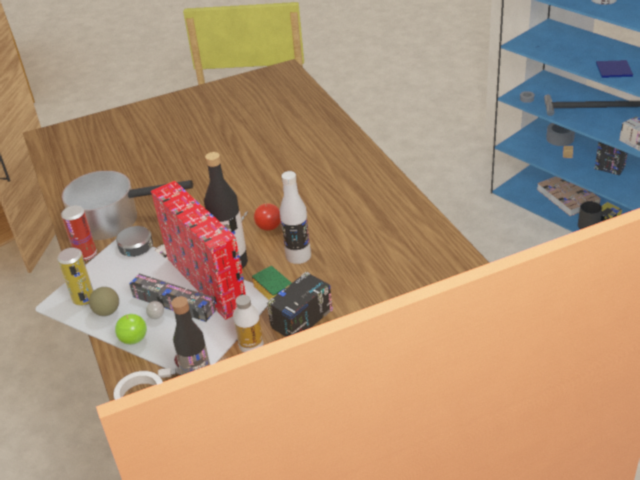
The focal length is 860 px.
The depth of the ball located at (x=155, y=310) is 1.9 m.
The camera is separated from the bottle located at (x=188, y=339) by 1.6 m.
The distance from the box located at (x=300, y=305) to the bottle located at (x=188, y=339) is 0.3 m.
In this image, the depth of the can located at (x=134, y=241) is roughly 2.1 m.
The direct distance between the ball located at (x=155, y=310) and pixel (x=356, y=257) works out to 0.5 m.
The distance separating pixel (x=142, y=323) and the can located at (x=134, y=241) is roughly 0.3 m.
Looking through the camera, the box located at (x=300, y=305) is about 1.8 m away.
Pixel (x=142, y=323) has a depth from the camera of 1.8 m.
